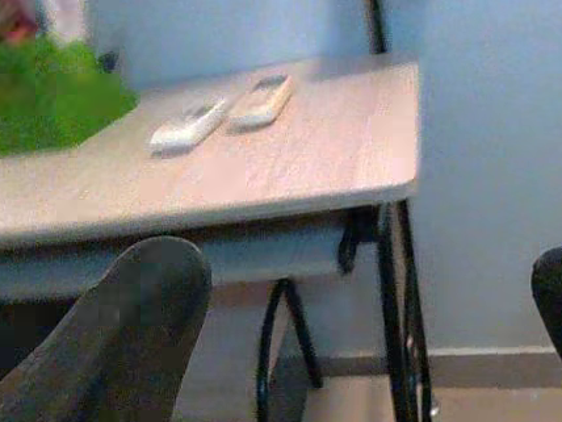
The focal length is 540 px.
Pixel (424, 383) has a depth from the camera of 96.2 cm.
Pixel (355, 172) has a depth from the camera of 39.9 cm.
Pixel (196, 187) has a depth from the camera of 44.8 cm.
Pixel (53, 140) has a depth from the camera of 65.8 cm.
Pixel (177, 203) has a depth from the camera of 43.2 cm.
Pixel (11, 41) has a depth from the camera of 62.8 cm.
